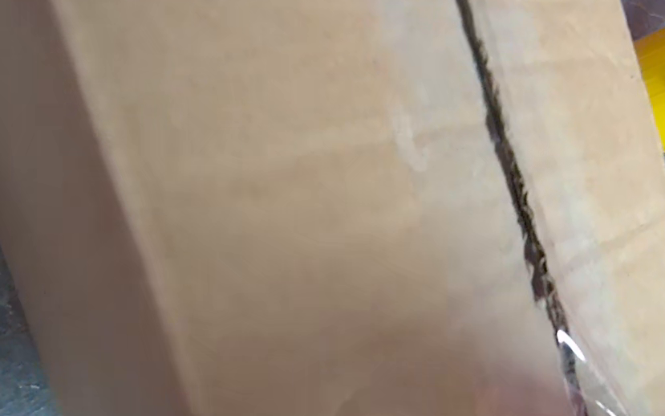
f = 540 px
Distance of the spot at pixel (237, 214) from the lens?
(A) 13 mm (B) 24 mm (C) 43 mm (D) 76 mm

D

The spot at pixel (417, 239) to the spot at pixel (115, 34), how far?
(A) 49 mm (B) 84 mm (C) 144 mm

A

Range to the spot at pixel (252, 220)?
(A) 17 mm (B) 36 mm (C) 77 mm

C

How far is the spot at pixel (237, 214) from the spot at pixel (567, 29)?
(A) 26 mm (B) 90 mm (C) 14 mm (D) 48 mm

B

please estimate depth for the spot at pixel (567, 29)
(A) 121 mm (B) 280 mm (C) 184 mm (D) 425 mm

A

